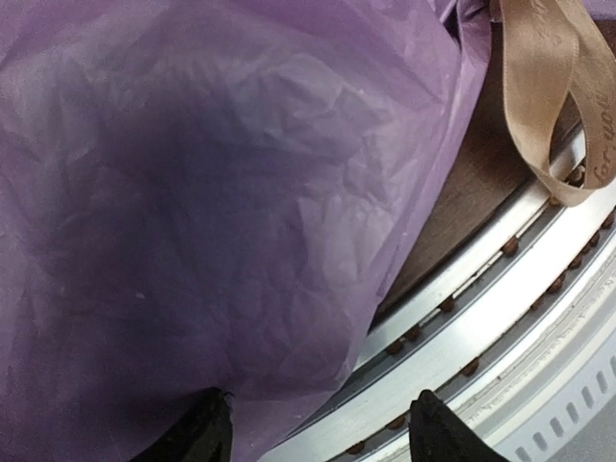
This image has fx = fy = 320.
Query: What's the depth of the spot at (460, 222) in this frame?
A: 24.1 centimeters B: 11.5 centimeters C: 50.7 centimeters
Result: B
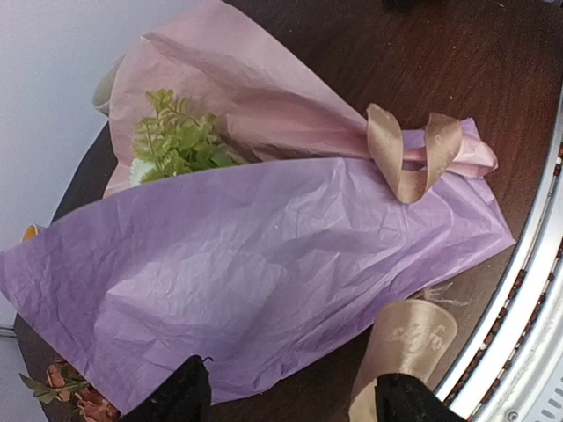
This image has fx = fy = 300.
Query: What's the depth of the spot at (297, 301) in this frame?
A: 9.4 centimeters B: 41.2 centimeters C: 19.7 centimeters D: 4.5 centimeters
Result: C
